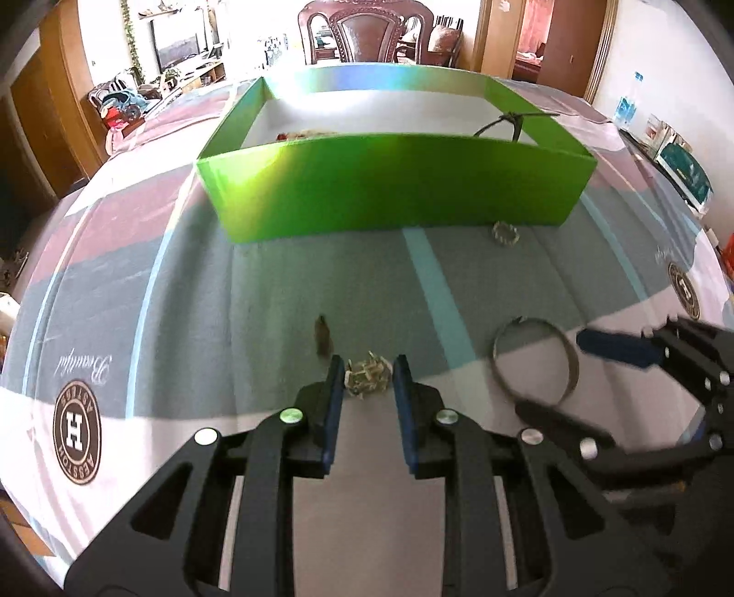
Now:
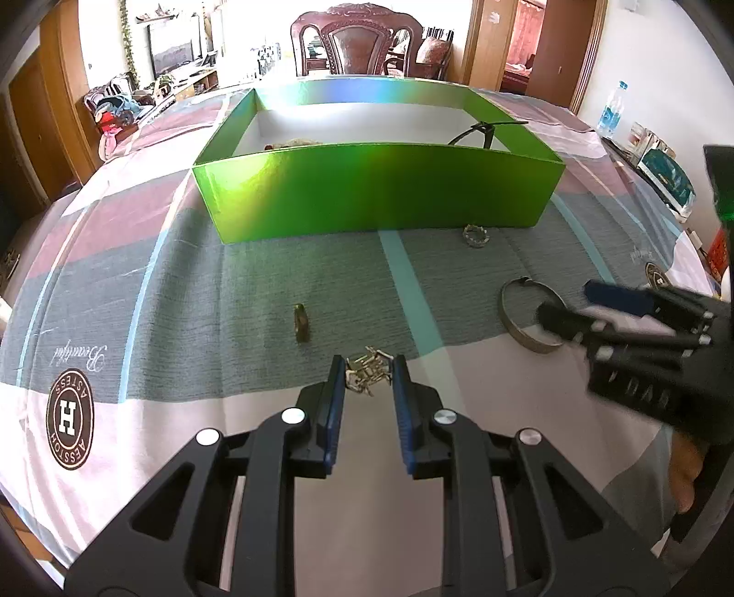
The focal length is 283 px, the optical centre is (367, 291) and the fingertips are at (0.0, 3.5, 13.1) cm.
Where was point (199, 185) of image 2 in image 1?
[204, 181]
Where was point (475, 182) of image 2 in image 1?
[506, 177]
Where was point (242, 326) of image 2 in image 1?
[256, 337]
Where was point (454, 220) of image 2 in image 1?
[482, 217]
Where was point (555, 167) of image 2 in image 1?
[587, 163]
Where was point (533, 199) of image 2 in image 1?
[562, 195]
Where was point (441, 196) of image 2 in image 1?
[469, 192]
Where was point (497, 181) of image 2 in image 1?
[525, 176]
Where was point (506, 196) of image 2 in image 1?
[536, 192]
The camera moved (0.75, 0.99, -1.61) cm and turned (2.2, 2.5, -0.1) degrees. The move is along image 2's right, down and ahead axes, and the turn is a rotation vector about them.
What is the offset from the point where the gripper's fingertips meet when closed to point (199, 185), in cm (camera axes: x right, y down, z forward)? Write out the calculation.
In image 1: (204, 181)
Lens distortion: too large to triangulate
Depth by eye ≈ 15.0 cm
Right of the camera ≈ -10.9 cm
Down from the camera ≈ -6.8 cm
Offset = (right, down, depth) - fingertips = (-10.9, -6.8, 15.0) - (0.0, 3.5, 13.1) = (-10.9, -10.3, 1.9) cm
Between the fingers? no
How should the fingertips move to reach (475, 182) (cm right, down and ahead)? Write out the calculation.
In image 1: (506, 177)
Lens distortion: too large to triangulate
Depth by eye ≈ 18.0 cm
Right of the camera ≈ 7.7 cm
Down from the camera ≈ -7.8 cm
Offset = (right, down, depth) - fingertips = (7.7, -7.8, 18.0) - (0.0, 3.5, 13.1) = (7.7, -11.3, 4.9) cm
Between the fingers? no
